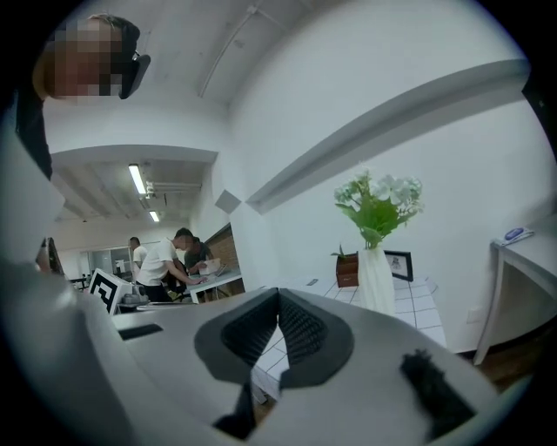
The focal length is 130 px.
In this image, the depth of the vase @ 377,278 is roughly 0.197 m.
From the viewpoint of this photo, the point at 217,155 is 1.315 m away.
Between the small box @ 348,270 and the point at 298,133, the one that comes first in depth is the small box @ 348,270.
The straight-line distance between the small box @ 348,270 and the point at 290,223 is 0.591 m.
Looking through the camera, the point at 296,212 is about 0.971 m away.
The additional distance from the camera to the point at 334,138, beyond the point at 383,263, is 0.390 m.
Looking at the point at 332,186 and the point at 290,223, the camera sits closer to the point at 332,186.
